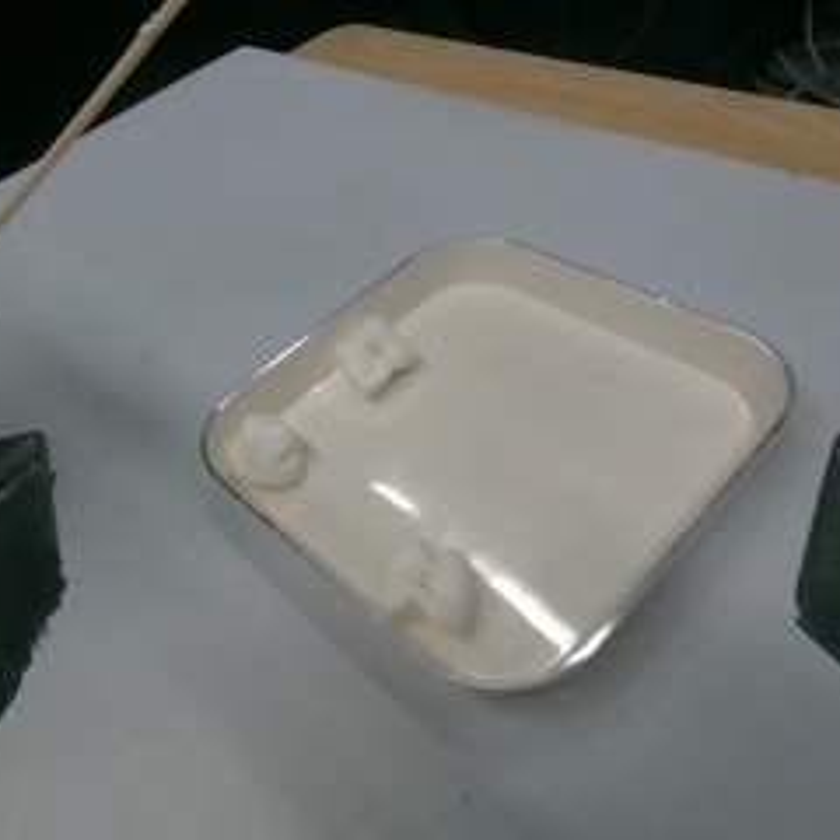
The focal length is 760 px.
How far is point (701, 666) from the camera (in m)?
0.194
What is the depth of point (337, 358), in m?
0.289
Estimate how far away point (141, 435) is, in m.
0.296
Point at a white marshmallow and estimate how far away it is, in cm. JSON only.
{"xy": [372, 358], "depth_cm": 27.6}
